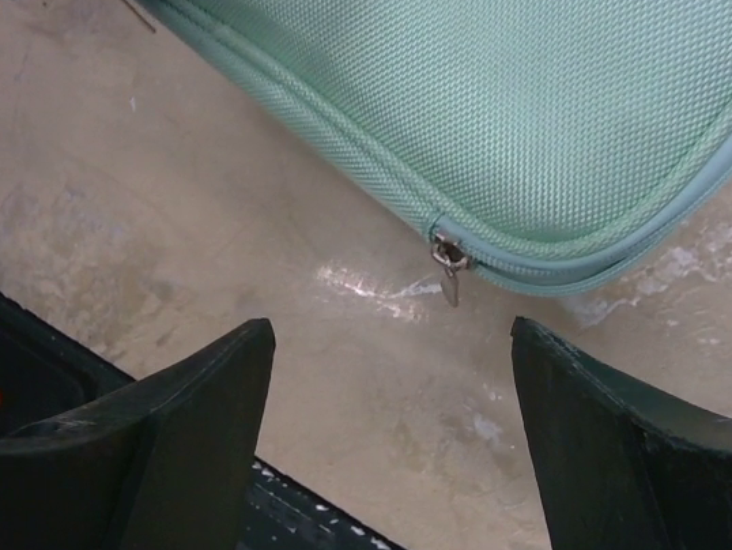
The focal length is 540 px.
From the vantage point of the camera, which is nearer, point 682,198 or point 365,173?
point 682,198

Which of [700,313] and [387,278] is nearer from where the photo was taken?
[700,313]

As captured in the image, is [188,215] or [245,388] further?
[188,215]

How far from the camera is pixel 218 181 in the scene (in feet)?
0.925

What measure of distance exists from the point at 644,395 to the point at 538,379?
3.3cm

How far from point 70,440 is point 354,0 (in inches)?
5.14

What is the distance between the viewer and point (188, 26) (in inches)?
7.08

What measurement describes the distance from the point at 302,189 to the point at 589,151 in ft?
0.529

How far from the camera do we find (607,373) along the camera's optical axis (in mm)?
99

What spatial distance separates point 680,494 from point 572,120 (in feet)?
0.313

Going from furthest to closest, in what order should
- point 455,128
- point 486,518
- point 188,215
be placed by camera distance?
point 188,215 > point 486,518 > point 455,128

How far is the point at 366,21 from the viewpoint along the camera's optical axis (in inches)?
5.81

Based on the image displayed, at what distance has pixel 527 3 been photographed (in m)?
0.132

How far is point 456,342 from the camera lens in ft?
0.788

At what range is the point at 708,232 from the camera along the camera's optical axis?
201 millimetres

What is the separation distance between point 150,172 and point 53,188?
0.072 m

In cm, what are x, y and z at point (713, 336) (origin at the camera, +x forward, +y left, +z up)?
(20.2, -13.7, -2.4)

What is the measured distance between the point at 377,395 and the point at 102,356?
17.0cm

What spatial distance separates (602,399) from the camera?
0.086 metres

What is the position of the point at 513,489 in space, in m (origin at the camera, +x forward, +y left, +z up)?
(0.234, -0.066, -0.095)

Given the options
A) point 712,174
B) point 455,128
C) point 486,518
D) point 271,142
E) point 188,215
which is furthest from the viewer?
point 188,215

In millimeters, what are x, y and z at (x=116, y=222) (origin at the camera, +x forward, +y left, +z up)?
(308, 141, 30)

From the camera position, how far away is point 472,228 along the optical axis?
0.143m
